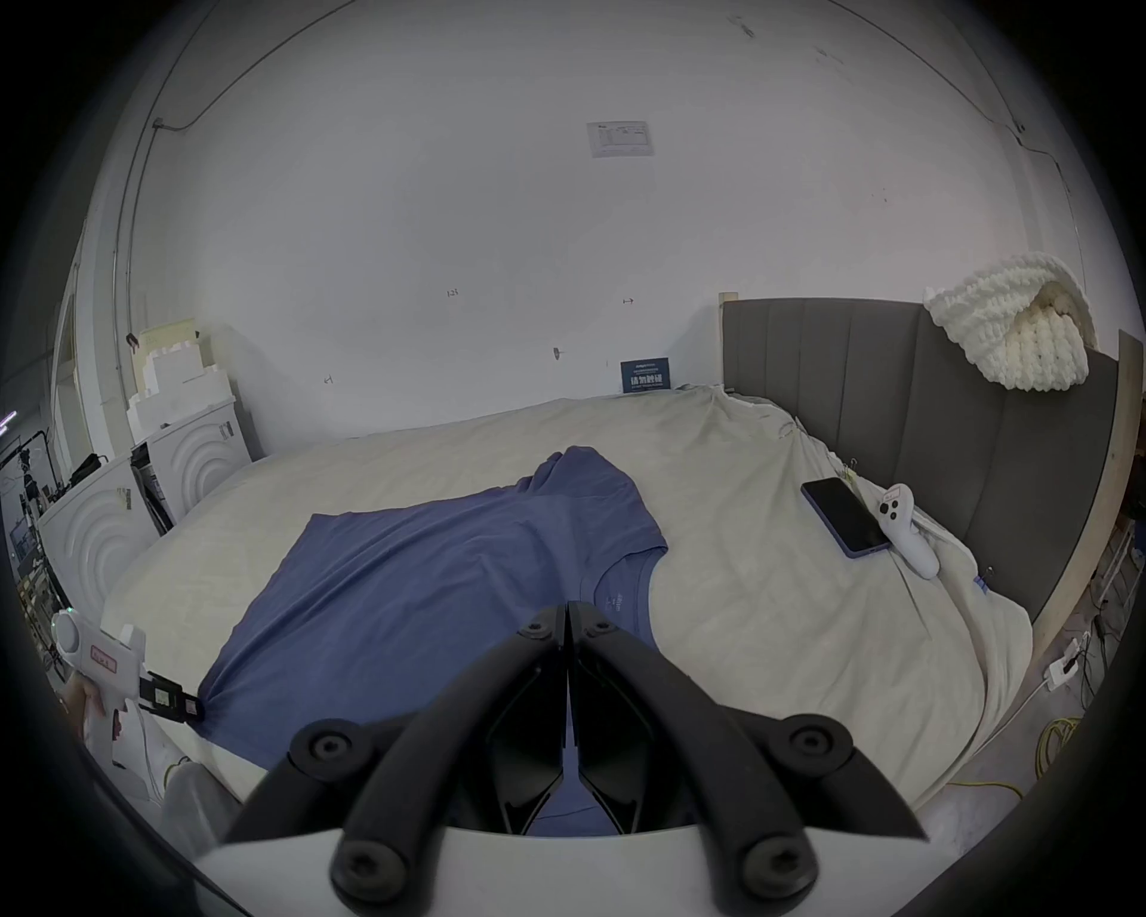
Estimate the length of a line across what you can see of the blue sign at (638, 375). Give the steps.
True span: about 17.5 cm
Edges: (622, 377), (669, 372)
Apparent span = sqrt((669 - 622)^2 + (377 - 372)^2) = 47 px
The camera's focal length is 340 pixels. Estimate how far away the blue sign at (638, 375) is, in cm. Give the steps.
Distance = focal length * true span / apparent span = 340 * 17.5 / 47 = 126.6 cm
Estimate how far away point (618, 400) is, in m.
1.070
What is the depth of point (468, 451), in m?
0.837
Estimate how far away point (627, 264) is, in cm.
103.2
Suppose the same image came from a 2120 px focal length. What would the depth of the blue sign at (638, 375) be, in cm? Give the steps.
Distance = focal length * true span / apparent span = 2120 * 17.5 / 47 = 789.4 cm
